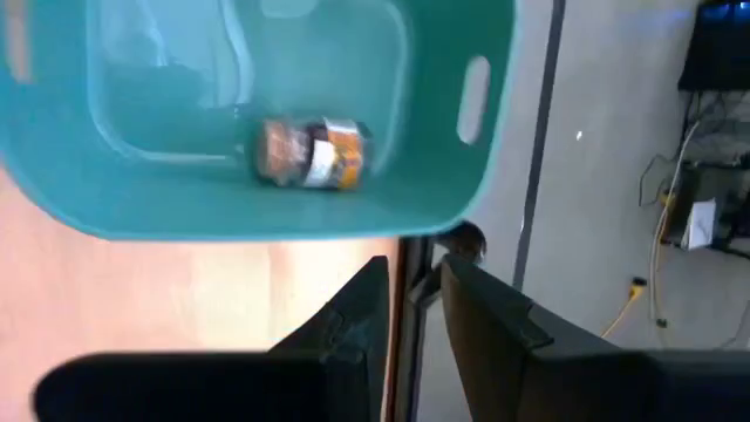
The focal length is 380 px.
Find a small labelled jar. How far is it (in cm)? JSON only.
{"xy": [313, 157], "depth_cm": 20.2}
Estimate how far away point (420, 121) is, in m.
0.248
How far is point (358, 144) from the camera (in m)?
0.211
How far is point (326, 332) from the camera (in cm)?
6.4
